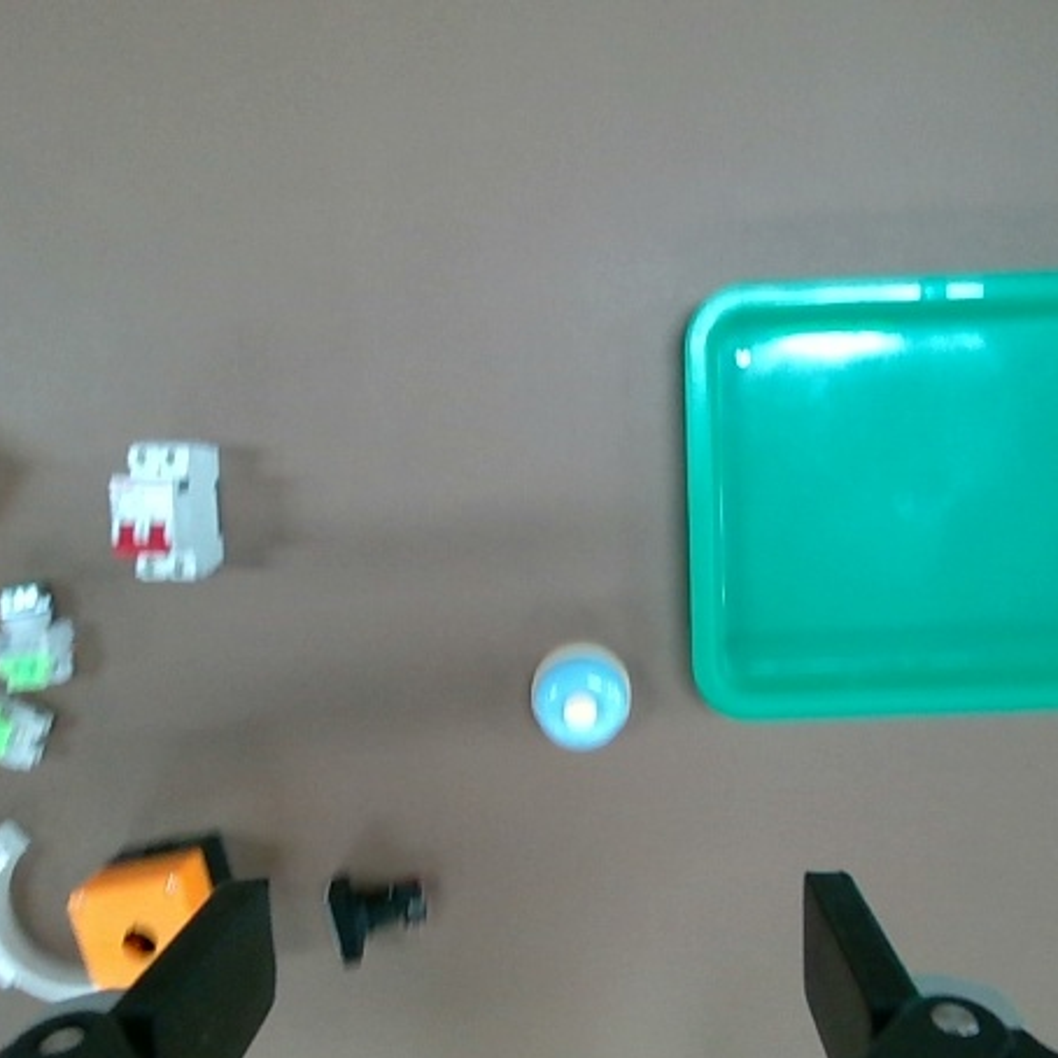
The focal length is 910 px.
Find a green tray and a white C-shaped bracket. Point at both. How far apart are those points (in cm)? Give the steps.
Green tray: at (968, 483), depth: about 57.0 cm
White C-shaped bracket: at (19, 965), depth: about 61.5 cm
Gap in the image plane: about 71.3 cm
Depth gap = 61.5 - 57.0 = 4.5 cm
Straight-line distance = sqrt(gap in the image plane^2 + depth gap^2) = sqrt(71.3^2 + 4.5^2) = 71.4 cm
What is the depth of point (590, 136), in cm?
53.9
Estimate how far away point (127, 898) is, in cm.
55.6
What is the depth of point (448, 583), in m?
0.586
